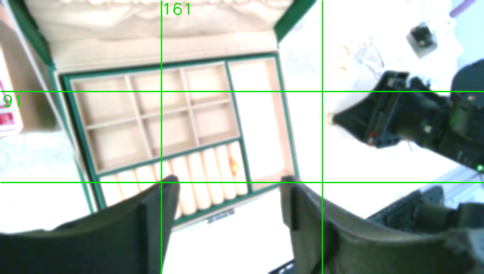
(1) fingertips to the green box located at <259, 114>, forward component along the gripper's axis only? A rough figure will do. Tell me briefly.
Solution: Still 14 cm.
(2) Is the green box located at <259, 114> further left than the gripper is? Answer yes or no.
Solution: No.
